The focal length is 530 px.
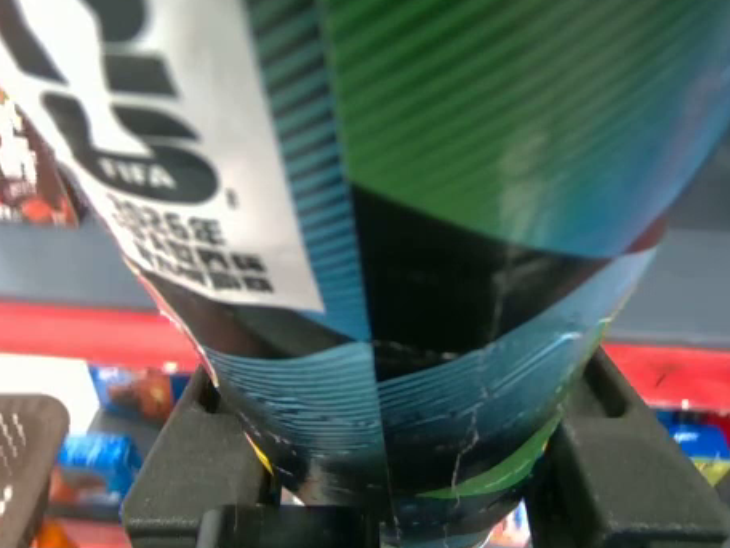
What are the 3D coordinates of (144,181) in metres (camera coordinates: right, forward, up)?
(-0.016, 0.038, 0.007)

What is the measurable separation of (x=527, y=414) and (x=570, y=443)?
19 mm

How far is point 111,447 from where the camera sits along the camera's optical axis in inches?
24.33

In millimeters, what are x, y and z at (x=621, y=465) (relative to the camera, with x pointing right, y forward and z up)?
(35, 71, -26)

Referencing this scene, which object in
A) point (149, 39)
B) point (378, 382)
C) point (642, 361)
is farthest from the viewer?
point (642, 361)

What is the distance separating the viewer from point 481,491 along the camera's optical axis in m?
0.075

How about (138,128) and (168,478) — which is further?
(168,478)

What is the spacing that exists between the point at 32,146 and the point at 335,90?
1.385 ft

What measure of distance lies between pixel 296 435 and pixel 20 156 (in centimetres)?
41.1

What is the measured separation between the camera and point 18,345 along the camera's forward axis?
0.373m

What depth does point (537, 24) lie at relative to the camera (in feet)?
0.100

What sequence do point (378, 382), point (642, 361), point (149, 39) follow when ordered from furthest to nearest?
point (642, 361)
point (378, 382)
point (149, 39)

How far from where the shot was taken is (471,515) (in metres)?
0.081

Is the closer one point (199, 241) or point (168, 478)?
point (199, 241)

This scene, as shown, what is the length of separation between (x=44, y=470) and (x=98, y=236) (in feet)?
0.578

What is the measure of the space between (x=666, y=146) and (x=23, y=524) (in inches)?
15.65

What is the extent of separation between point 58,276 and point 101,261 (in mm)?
31

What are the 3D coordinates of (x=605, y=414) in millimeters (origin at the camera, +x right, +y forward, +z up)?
(37, 82, -22)

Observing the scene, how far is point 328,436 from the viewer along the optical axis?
61 mm

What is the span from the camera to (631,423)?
7.8 cm

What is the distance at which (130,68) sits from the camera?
32 mm

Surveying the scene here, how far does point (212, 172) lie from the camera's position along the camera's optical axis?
0.036m

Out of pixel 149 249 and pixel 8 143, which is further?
pixel 8 143
